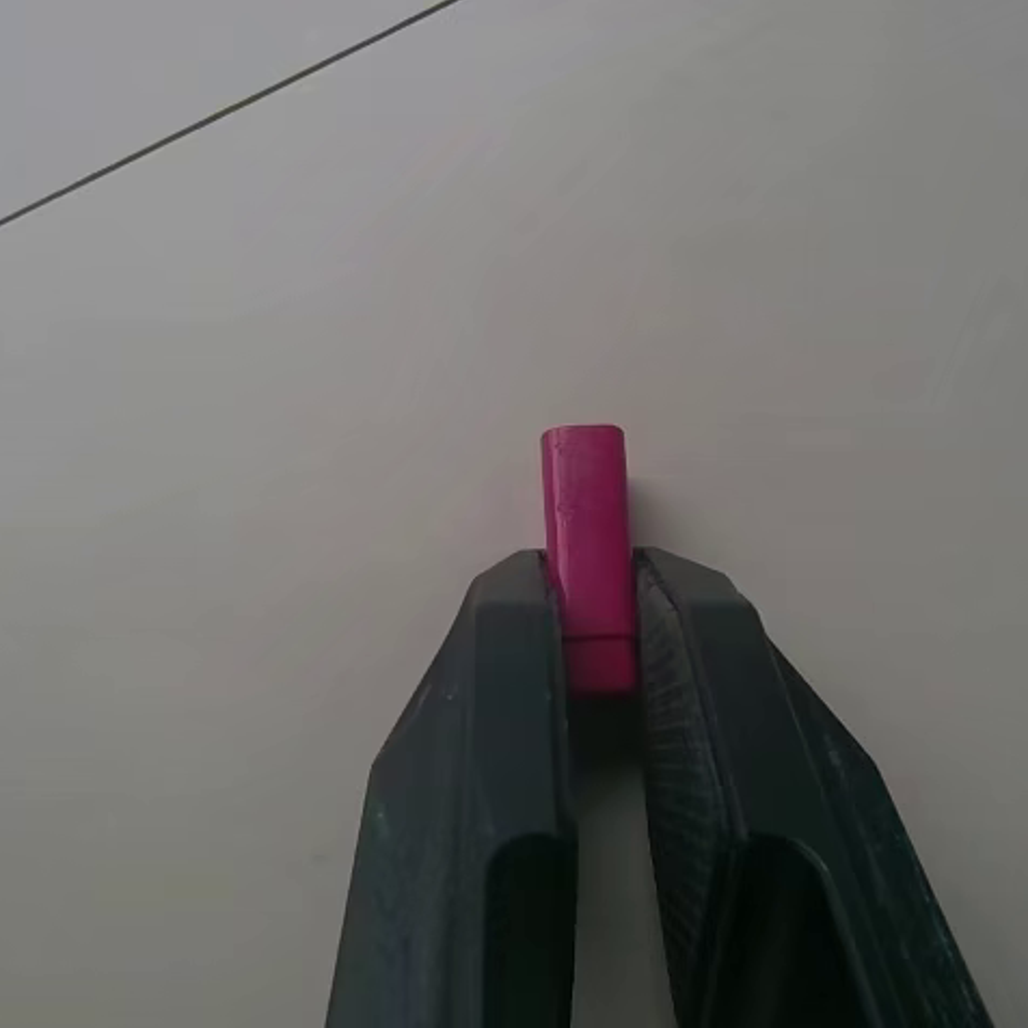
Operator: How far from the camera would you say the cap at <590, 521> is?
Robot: The depth is 9.4 cm.
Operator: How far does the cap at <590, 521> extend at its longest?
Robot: My estimate is 3.1 cm.
